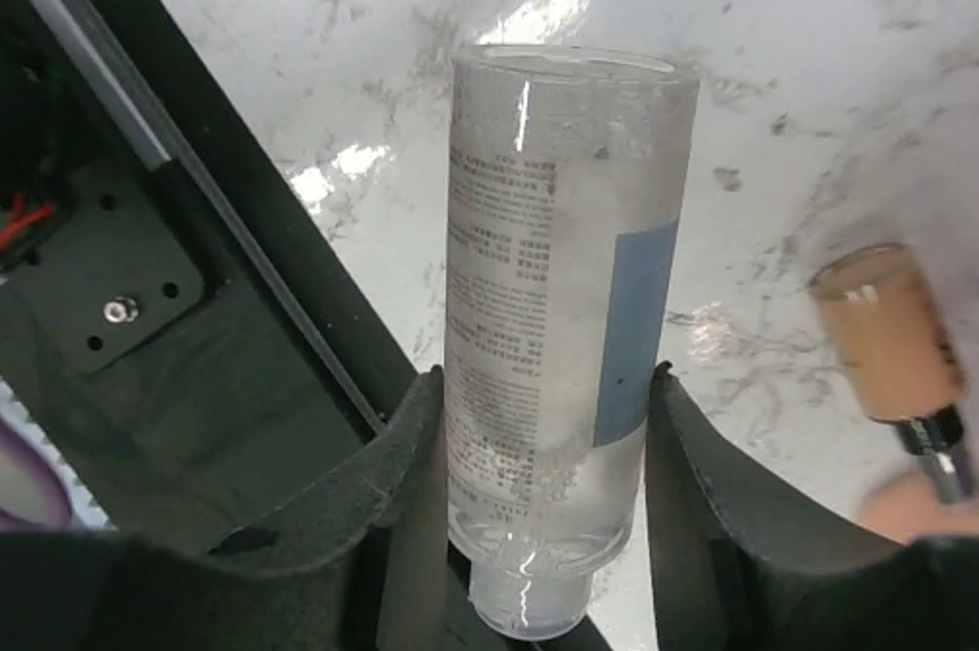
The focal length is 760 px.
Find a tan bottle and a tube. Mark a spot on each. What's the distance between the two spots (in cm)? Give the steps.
Tan bottle: pixel (875, 303), depth ≈ 24.3 cm
Tube: pixel (570, 138), depth ≈ 10.6 cm
Gap in the image plane ≈ 10.2 cm
Depth gap = 24.3 - 10.6 = 13.7 cm
Total distance = sqrt(gap in the image plane^2 + depth gap^2) = sqrt(10.2^2 + 13.7^2) = 17.1 cm
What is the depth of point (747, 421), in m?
0.29
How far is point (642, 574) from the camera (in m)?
0.31
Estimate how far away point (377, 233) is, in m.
0.29
